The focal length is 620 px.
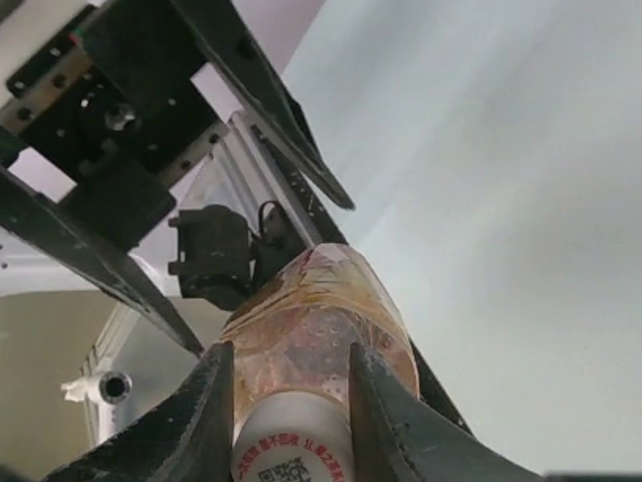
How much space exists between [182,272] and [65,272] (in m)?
0.10

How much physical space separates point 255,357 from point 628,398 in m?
0.31

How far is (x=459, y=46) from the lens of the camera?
0.57m

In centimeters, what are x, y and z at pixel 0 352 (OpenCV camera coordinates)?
(-56.0, 19.4, 104.0)

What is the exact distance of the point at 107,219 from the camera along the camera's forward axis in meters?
0.30

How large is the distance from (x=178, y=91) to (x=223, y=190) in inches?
21.62

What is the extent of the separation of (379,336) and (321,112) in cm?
55.8

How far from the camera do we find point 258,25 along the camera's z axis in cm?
79.2

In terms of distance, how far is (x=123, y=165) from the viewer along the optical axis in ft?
0.95

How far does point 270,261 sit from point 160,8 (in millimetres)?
411

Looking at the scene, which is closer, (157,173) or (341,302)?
(341,302)

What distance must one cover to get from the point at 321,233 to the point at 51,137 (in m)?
0.41

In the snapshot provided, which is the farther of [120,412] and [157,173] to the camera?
[120,412]

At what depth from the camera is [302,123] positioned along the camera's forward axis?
1.051 ft

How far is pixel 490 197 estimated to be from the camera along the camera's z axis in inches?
19.81

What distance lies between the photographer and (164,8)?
25.9cm

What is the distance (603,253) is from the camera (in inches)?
16.55

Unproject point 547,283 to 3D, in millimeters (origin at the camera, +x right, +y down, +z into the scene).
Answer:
(163, 31, 447)

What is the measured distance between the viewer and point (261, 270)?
0.62 m

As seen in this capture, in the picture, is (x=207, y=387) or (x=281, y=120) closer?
(x=207, y=387)

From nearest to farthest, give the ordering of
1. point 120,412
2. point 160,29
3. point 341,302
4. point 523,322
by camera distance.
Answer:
point 341,302
point 160,29
point 523,322
point 120,412

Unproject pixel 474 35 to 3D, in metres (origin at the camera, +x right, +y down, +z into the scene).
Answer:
(0.136, -0.181, 0.557)

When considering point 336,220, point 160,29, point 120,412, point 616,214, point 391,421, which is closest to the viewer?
point 391,421
